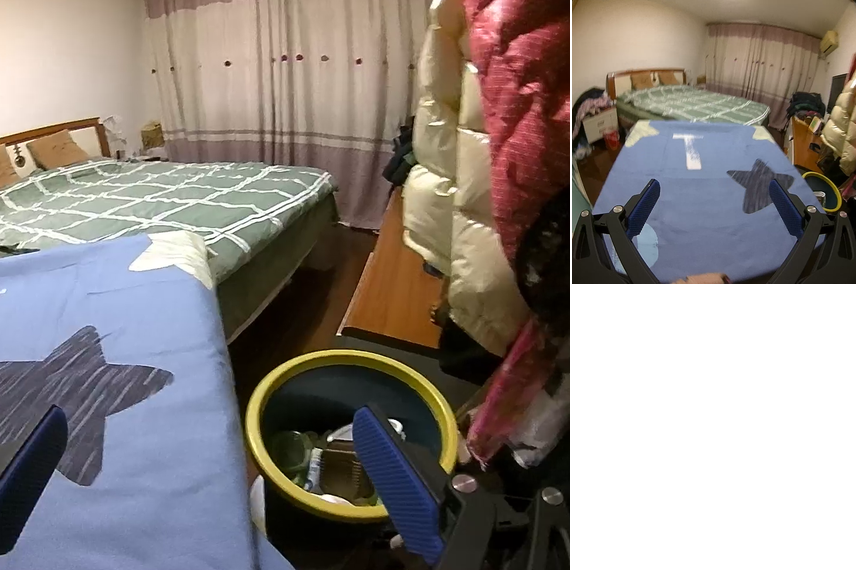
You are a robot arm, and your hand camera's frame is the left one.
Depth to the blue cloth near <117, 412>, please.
About 0.28 meters from the camera.
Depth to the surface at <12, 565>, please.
About 0.13 meters from the camera.
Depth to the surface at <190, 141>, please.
About 3.27 meters from the camera.
